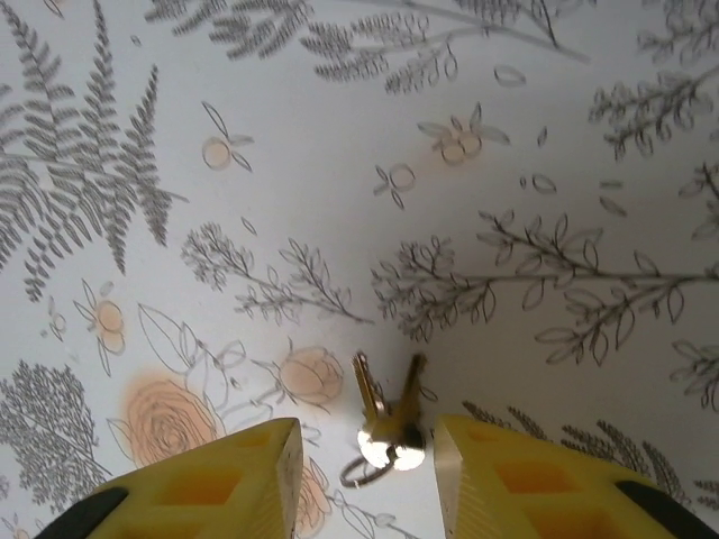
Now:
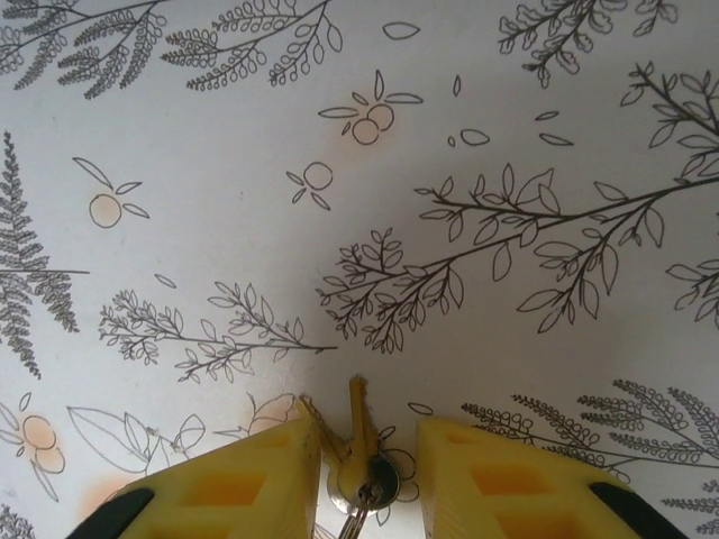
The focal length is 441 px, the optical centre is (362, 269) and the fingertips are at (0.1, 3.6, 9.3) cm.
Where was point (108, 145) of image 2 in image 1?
[234, 101]
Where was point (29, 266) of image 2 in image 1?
[141, 180]
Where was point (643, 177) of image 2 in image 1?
[678, 260]
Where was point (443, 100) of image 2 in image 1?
[526, 145]
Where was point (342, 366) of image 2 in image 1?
[374, 339]
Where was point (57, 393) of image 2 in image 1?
[134, 290]
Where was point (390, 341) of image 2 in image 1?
[420, 332]
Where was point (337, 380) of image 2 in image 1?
[367, 349]
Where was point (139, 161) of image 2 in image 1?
[256, 121]
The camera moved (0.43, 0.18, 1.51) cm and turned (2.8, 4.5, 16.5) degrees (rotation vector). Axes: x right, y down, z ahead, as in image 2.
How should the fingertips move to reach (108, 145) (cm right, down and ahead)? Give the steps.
In image 1: (234, 101)
Lens distortion: small
Corrected for the turn = (234, 101) rotated by (-2.8, -4.5, -16.5) degrees = (158, 169)
Disparity in x = 158 - 108 = 50 px
Pixels from centre = 158 - 362 = -204 px
Depth = (focal length · move right - pixels from centre · move ahead) / disparity = (441 · 0.43 - (-204) · 1.51) / 50 = (189.63 - (-308.04)) / 50 = 497.67 / 50 = 10.0 cm
Right of the camera = (x - centre x) · depth / focal length = (108 - 362) · 10.0 / 441 = -5.8 cm
Down from the camera = (y - centre y) · depth / focal length = (145 - 269) · 10.0 / 441 = -2.8 cm
Offset = (right, down, depth) - fingertips = (-5.8, -2.8, 10.0) - (0.1, 3.6, 9.3) = (-5.9, -6.4, 0.7) cm
Between the fingers? no
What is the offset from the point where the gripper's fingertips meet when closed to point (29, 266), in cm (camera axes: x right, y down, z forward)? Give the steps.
In image 1: (141, 180)
Lens distortion: small
Corrected for the turn = (141, 180) rotated by (-2.8, -4.5, -16.5) degrees = (83, 272)
Disparity in x = 83 - 29 = 54 px
Pixels from centre = 83 - 362 = -279 px
Depth = (focal length · move right - pixels from centre · move ahead) / disparity = (441 · 0.43 - (-279) · 1.51) / 54 = (189.63 - (-421.29)) / 54 = 610.92 / 54 = 11.3 cm
Right of the camera ≈ -8.7 cm
Down from the camera ≈ -0.1 cm
Offset = (right, down, depth) - fingertips = (-8.7, -0.1, 11.3) - (0.1, 3.6, 9.3) = (-8.8, -3.7, 2.0) cm
Between the fingers? no
